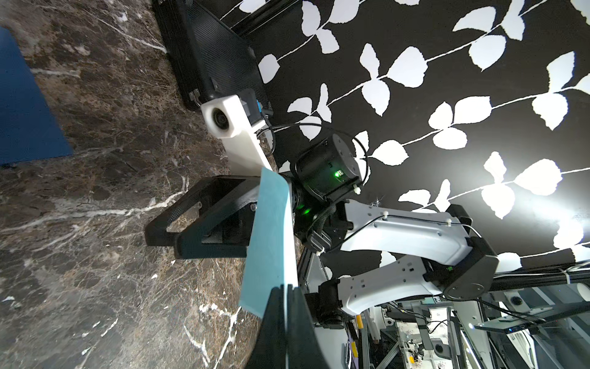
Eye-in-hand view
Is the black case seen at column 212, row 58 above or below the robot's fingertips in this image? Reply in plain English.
In the image, the black case seen at column 212, row 58 is above the robot's fingertips.
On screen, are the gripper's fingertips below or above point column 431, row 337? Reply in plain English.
The gripper's fingertips appear above point column 431, row 337 in the picture.
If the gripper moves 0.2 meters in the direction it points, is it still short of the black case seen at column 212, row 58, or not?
yes
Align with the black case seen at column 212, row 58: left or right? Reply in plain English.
In the photo, the black case seen at column 212, row 58 is found to the left of the gripper.
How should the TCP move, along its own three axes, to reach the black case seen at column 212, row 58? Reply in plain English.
The fingertips will meet the black case seen at column 212, row 58 after a gripper-frame move of 0.153 meters left, 0.103 meters up and 0.403 meters forward.
